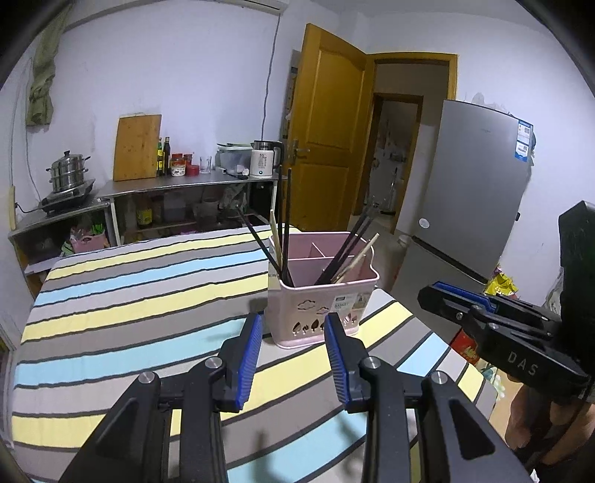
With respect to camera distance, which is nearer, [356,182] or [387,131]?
[356,182]

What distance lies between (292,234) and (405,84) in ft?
10.676

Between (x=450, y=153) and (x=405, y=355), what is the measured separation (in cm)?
99.4

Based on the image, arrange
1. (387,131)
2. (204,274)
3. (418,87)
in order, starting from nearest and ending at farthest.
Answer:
(204,274) → (418,87) → (387,131)

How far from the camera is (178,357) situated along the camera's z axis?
268mm

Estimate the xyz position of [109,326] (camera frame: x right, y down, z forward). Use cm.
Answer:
(-30.7, 11.1, 27.6)

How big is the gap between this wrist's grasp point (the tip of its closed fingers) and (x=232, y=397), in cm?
7.0

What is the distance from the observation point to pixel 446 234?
942mm

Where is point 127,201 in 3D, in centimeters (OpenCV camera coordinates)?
(-104.1, -35.9, 111.4)

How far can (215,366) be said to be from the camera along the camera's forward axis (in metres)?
0.073

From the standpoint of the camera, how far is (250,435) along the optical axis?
196 millimetres

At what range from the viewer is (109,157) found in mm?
1025

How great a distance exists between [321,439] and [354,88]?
6.881 feet

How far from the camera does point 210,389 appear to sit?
0.205 feet

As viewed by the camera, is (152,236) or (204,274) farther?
(152,236)

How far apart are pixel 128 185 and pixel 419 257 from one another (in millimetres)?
1675

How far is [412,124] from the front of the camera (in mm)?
2670

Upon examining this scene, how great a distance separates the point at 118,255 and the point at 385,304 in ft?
2.085

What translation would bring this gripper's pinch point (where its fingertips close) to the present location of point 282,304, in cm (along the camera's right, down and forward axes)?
(-1.5, 2.3, 15.7)

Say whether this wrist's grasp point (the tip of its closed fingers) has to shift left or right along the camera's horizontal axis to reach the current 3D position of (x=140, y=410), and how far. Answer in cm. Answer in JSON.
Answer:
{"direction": "left", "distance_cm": 4.7}

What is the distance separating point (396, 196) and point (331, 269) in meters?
3.944

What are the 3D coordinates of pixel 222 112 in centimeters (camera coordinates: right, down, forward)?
(-52.6, -107.2, 135.8)

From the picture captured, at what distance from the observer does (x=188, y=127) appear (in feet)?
4.196

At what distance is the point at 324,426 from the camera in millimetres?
215

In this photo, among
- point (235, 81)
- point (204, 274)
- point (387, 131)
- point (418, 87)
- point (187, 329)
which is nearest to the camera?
point (187, 329)

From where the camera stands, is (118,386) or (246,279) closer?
(118,386)

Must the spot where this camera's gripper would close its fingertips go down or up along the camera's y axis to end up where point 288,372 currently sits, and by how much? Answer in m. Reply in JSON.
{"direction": "down", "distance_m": 0.118}
